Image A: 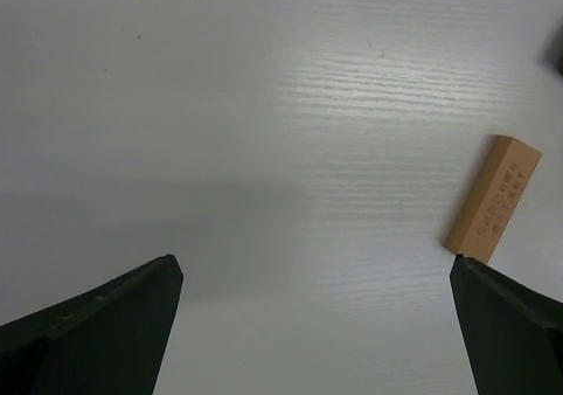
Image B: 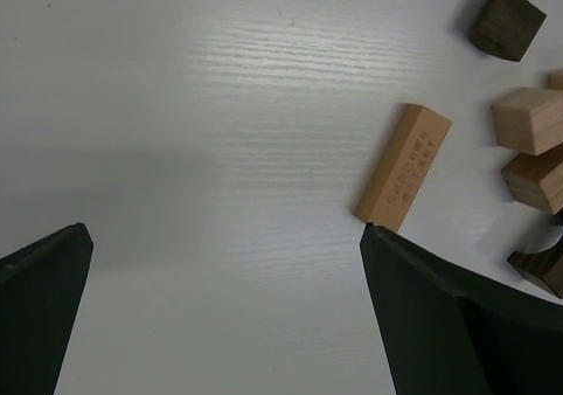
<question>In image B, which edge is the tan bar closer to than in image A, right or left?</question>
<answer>left</answer>
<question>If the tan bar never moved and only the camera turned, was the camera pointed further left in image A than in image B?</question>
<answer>yes</answer>
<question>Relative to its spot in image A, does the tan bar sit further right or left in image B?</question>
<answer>left</answer>
